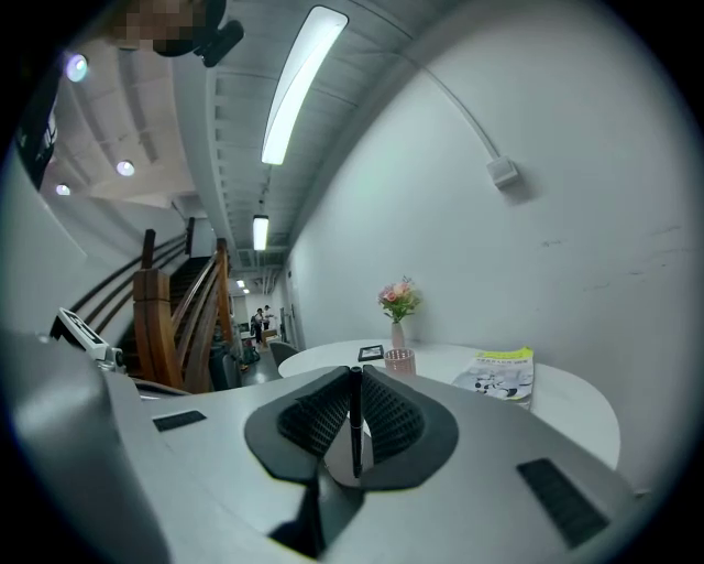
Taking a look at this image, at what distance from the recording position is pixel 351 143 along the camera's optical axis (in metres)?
1.167

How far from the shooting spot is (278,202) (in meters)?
2.260

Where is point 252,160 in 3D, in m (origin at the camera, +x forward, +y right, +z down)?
(1.422, -1.129, -1.365)

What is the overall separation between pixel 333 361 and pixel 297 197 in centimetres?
237.3

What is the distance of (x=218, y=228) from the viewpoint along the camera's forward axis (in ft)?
7.108

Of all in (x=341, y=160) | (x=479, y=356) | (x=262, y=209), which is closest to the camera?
(x=479, y=356)

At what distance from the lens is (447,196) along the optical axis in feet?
1.992

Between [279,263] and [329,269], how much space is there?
2.968m

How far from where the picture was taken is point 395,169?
0.822m

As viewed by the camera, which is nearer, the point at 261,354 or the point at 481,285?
the point at 481,285

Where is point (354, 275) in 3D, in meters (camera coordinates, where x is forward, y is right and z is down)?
(1.271, 0.002, -0.059)

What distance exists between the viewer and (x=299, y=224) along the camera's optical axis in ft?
8.538

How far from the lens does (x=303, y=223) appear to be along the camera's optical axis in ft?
7.888

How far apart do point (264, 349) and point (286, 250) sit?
8.656ft

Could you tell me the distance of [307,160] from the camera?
5.327ft

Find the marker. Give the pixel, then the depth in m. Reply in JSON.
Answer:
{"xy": [355, 424], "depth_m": 0.112}

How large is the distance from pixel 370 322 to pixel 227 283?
2.642 metres

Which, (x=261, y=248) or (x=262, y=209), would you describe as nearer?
(x=262, y=209)
